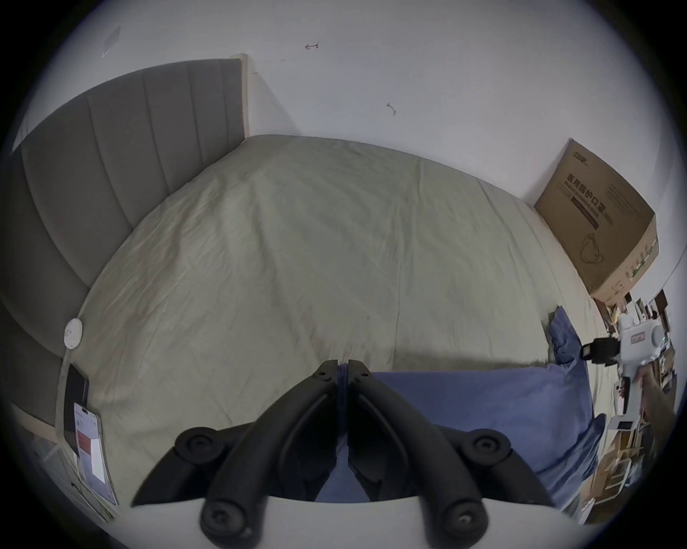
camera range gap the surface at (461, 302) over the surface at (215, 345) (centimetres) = 8.2
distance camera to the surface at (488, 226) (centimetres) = 44.0
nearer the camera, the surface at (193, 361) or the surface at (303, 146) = surface at (193, 361)
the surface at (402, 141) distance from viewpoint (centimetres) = 69.8
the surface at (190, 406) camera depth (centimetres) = 14.2
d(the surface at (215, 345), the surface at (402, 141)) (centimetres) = 89.7
